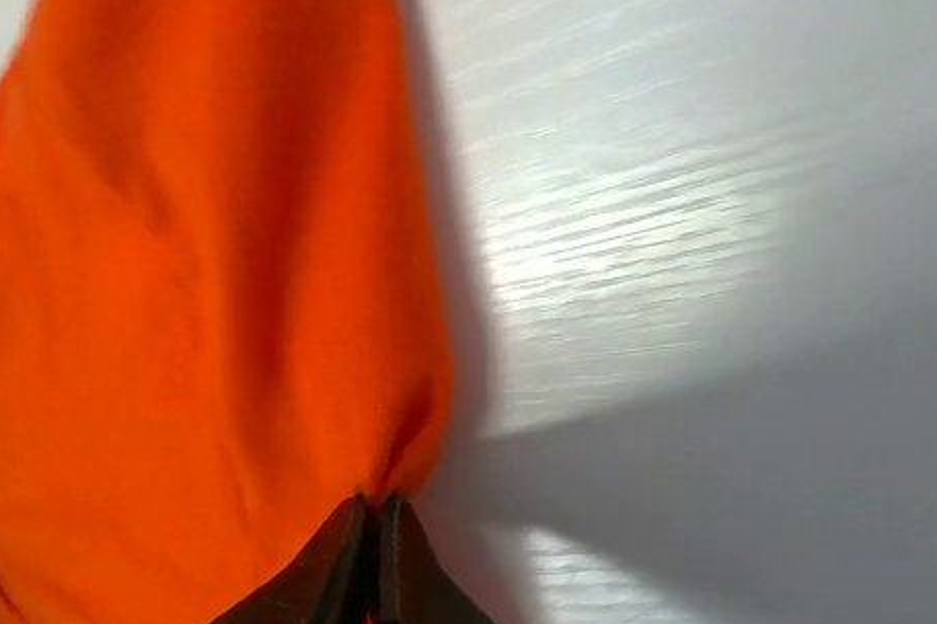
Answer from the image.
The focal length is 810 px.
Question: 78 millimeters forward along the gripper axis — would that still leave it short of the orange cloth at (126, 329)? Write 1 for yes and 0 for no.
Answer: 0

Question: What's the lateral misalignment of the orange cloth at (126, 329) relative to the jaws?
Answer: 2.3 inches to the left

